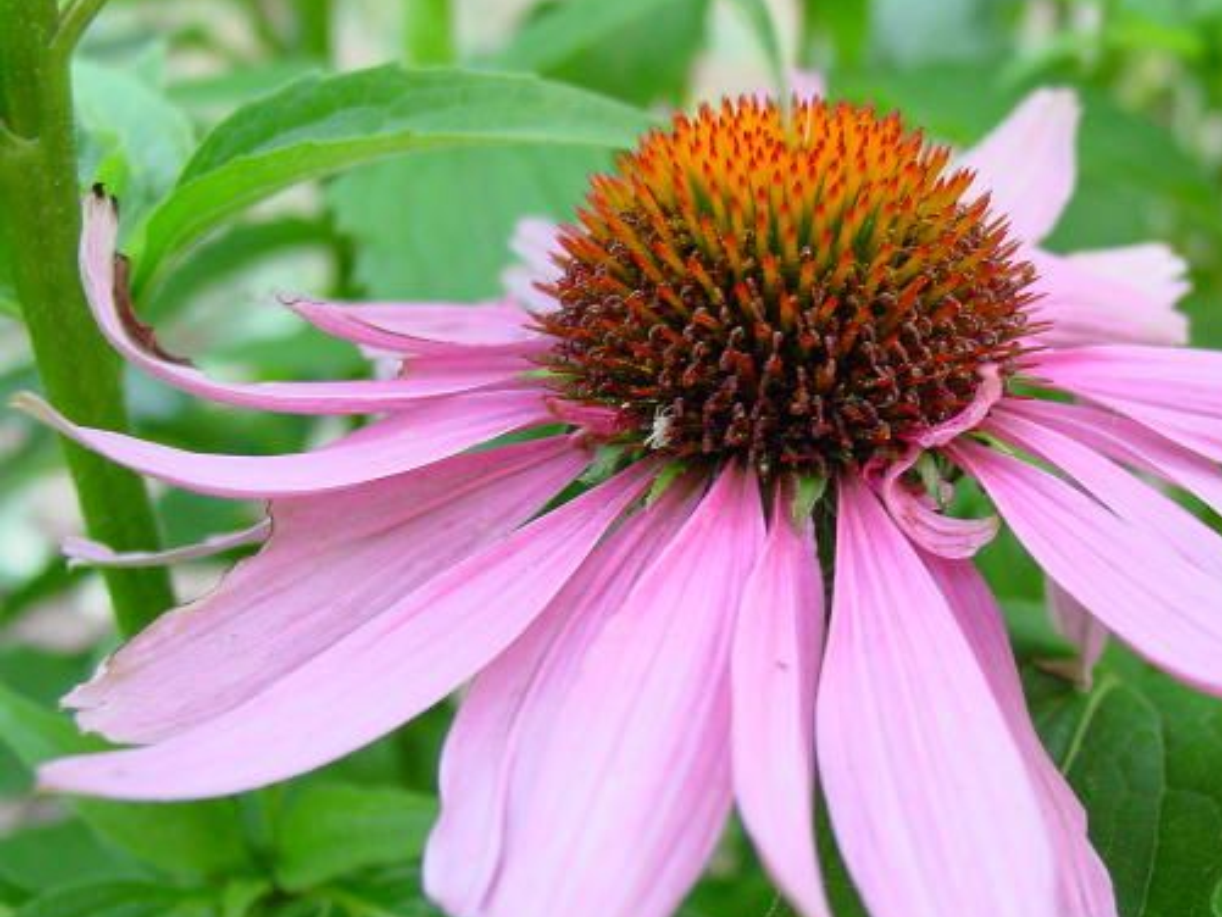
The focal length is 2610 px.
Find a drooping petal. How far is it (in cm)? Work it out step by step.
Location: (367, 669)
Edges: (45, 786), (645, 484)
Apparent size = √((645 - 45)² + (786 - 484)²) = 672 px
Real size ≈ 4.4 cm
Depth = focal length × real size / apparent size = 2610 × 4.4 / 672 = 17.1 cm
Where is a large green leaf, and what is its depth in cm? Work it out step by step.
Location: (369, 135)
Edges: (154, 208), (642, 115)
Apparent size = √((642 - 154)² + (208 - 115)²) = 497 px
Real size ≈ 3.7 cm
Depth = focal length × real size / apparent size = 2610 × 3.7 / 497 = 19.4 cm
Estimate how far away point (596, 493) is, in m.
0.19
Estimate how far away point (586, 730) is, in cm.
16.2
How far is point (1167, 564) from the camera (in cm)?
17.4
